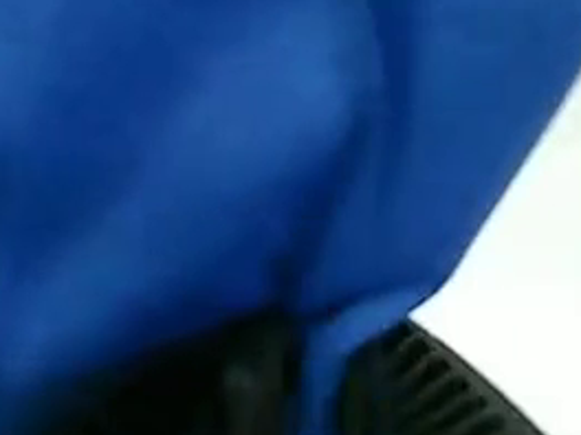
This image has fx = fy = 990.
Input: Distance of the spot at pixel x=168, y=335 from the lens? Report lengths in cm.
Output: 12.3
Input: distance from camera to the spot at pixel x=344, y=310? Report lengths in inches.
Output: 4.9
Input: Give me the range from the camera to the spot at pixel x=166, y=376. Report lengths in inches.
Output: 4.5
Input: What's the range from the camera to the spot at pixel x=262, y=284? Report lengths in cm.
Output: 12.6
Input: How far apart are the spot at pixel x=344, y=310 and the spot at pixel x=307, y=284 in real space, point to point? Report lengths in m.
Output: 0.006
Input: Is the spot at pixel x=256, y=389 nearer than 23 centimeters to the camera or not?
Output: yep
